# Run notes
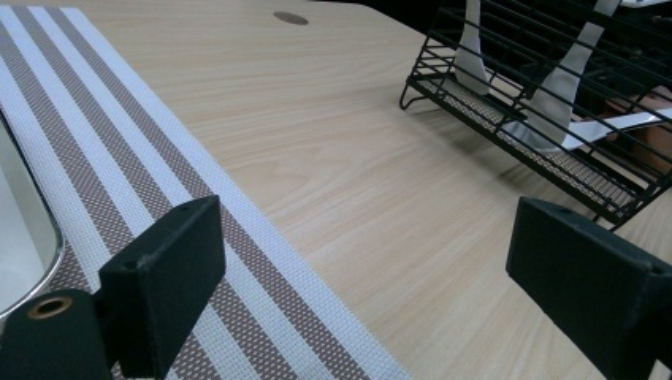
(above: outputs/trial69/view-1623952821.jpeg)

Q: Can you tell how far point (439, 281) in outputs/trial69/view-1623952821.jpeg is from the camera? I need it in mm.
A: 187 mm
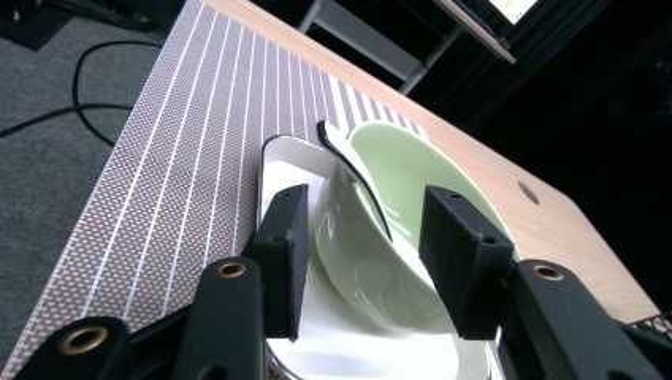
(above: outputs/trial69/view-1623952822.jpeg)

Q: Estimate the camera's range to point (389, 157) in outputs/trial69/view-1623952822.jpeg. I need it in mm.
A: 220 mm
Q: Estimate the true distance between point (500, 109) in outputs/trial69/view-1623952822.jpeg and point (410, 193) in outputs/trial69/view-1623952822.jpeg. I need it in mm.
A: 1555 mm
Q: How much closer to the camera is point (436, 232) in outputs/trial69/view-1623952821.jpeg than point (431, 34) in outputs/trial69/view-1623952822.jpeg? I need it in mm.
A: 1895 mm
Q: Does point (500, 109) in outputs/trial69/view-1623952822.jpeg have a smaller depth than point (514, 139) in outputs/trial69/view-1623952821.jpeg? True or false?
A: false
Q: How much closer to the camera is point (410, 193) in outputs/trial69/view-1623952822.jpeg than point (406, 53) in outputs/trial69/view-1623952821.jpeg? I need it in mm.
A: 259 mm
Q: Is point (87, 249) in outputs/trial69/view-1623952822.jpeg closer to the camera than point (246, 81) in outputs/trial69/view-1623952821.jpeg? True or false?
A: true
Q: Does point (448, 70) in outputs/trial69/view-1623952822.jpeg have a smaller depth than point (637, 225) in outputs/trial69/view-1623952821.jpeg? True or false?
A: false
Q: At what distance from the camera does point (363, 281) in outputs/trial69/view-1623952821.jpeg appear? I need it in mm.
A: 173 mm
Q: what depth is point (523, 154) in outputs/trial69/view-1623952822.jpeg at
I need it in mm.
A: 1650 mm
